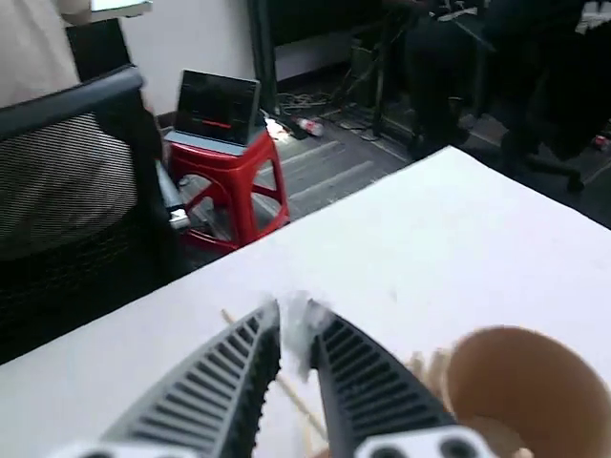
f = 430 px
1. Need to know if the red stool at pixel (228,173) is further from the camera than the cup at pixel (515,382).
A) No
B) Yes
B
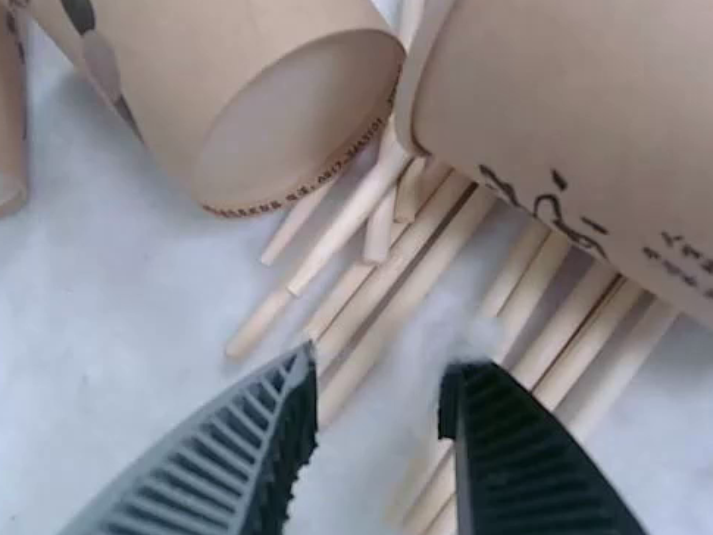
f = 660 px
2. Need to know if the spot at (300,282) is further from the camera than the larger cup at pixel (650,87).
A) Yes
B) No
A
